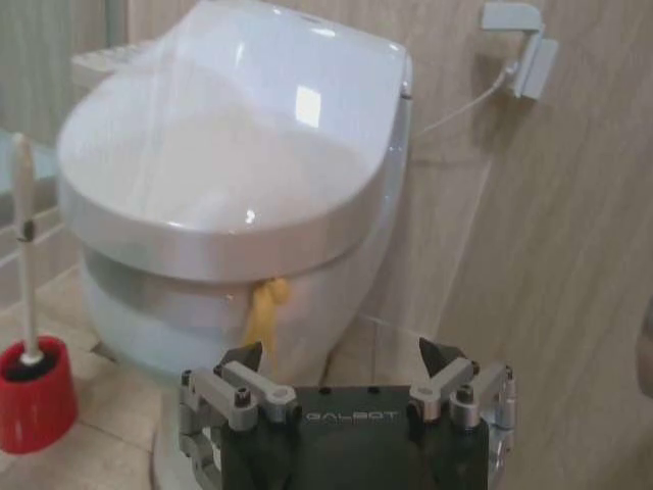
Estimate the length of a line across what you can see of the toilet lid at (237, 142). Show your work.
True span ≈ 33.0 cm
Edges: (71, 115), (383, 167)
Span in pixels = √((383 - 71)² + (167 - 115)²) = 316 px
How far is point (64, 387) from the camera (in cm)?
54.1
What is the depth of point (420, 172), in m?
0.904
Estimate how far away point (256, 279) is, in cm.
27.3
